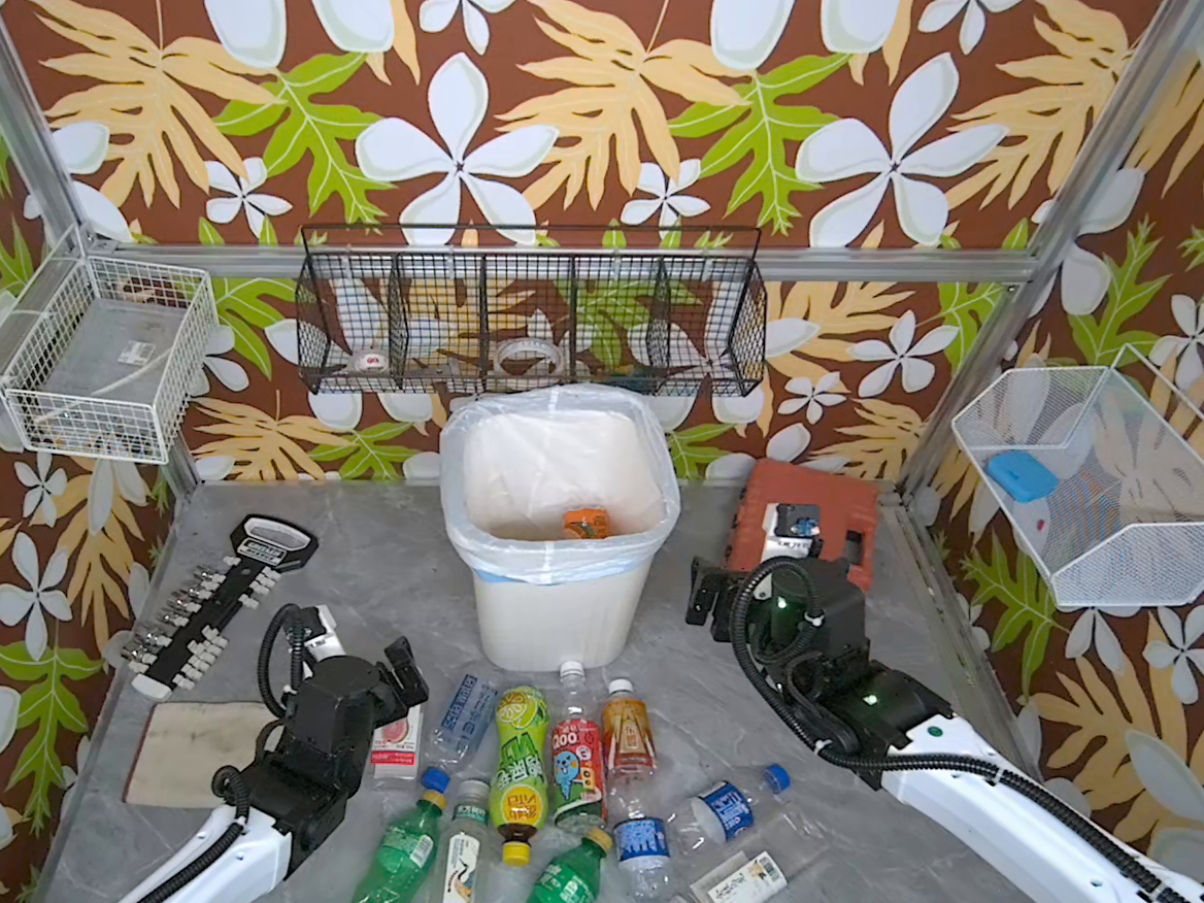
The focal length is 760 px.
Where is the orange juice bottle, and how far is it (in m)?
(586, 523), 0.999 m
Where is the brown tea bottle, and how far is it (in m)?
(629, 741), 0.887 m
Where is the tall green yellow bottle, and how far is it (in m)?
(519, 766), 0.861 m
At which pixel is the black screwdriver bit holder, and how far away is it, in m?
(194, 624), 1.043 m
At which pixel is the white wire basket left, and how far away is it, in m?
(102, 358), 0.867 m
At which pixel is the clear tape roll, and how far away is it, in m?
(522, 354), 1.000 m
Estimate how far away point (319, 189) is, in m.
0.89
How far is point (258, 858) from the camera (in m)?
0.55
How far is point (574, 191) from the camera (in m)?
0.89
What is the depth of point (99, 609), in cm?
101.9
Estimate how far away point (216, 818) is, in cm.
56.5
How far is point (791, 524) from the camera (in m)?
0.67
